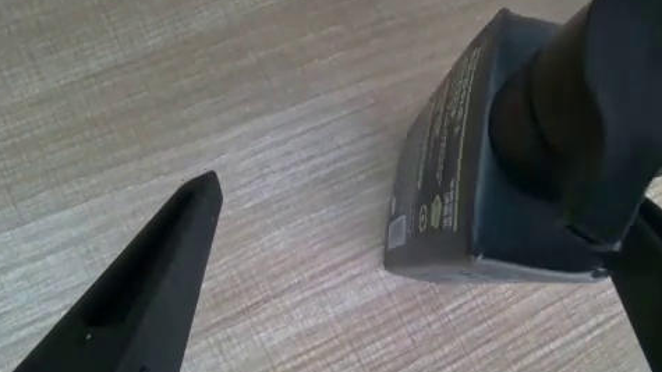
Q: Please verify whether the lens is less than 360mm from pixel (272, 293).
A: Yes
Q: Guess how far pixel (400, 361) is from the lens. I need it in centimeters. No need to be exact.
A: 19cm
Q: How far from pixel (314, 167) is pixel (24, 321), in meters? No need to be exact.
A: 0.13m
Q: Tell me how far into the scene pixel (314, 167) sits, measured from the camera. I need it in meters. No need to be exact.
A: 0.20m
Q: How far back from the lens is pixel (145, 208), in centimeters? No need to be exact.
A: 19cm
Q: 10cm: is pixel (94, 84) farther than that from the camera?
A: Yes
